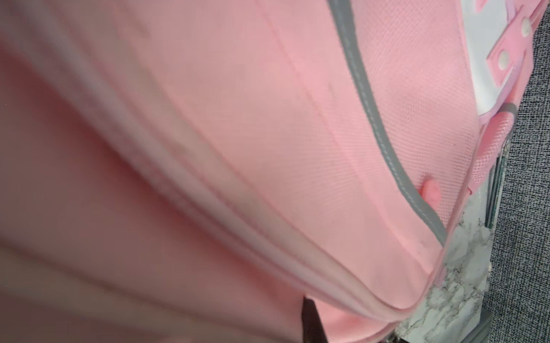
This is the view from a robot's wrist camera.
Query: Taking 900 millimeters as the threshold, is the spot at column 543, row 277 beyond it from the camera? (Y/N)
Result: N.
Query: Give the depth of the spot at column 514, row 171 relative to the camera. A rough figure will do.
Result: 465 millimeters.
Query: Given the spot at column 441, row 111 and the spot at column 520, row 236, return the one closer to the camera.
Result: The spot at column 441, row 111.
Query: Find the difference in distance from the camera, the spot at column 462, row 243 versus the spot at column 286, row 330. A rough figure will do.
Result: 275 millimeters.
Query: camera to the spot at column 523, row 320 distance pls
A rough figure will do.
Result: 464 millimeters.
